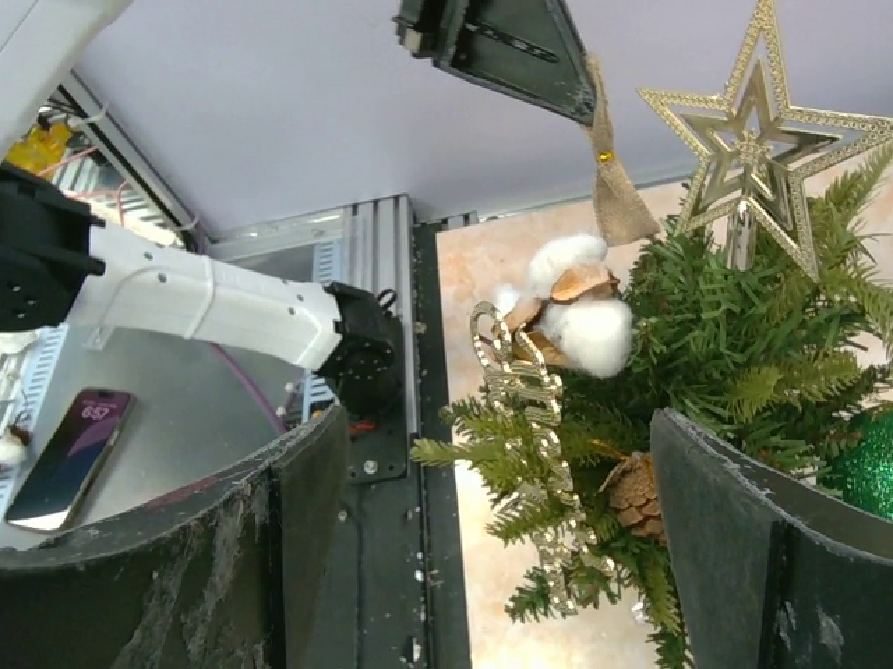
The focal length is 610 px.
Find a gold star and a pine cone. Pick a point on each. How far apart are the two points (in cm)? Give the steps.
Gold star: at (751, 174), depth ≈ 20.5 cm
Pine cone: at (631, 484), depth ≈ 24.3 cm
Offset in the image plane ≈ 11.9 cm
Depth offset = 24.3 − 20.5 = 3.8 cm
Total distance = √(offset in the image plane² + depth offset²) = √(11.9² + 3.8²) = 12.5 cm
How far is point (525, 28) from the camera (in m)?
0.29
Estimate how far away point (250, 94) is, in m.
0.69
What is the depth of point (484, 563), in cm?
55.8
